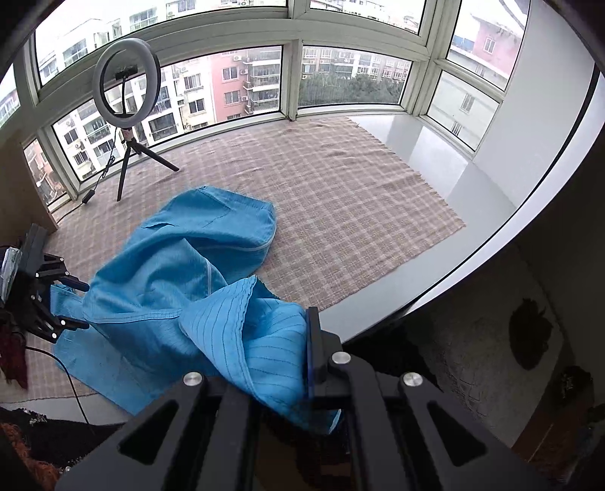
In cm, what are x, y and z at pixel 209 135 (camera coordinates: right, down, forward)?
(-33.9, -43.0, 73.0)

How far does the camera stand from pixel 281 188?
1.967 ft

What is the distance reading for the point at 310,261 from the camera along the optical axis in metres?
0.489

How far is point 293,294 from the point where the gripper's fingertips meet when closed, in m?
0.321

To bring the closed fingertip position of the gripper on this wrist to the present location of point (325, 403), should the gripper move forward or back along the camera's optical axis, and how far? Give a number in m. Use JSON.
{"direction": "back", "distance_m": 0.060}

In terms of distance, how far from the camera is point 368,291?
1.520 ft

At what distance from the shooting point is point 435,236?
0.554 meters

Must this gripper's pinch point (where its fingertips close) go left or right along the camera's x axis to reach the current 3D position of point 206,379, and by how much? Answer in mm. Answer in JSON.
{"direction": "left", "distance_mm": 37}

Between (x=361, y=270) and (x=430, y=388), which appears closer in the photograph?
(x=430, y=388)

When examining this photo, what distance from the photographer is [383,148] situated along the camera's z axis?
761 millimetres

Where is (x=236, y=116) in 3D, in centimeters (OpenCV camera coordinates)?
(-25.7, -53.2, 77.1)

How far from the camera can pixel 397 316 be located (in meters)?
0.464

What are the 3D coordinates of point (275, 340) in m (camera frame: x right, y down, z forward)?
(-0.011, 0.037, 0.092)

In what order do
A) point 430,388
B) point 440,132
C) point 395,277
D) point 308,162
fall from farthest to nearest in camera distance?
point 440,132 → point 308,162 → point 395,277 → point 430,388

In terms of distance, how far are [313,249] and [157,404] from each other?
46.0 cm

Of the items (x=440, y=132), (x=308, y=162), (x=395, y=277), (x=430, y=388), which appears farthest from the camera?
(x=440, y=132)

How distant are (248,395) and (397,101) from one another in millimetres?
1397

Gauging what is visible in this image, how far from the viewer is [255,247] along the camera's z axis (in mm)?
470

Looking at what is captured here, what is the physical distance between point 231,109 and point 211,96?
106mm

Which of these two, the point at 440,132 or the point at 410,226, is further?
the point at 440,132

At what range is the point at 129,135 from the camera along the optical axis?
465 mm

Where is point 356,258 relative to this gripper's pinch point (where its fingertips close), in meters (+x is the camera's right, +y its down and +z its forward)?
(0.117, -0.024, 0.370)

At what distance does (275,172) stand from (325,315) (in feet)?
1.371

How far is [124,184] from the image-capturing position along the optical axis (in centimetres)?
61.6

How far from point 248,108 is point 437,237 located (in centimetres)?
80.4

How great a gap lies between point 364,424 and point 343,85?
1.111 m

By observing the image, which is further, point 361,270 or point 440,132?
point 440,132
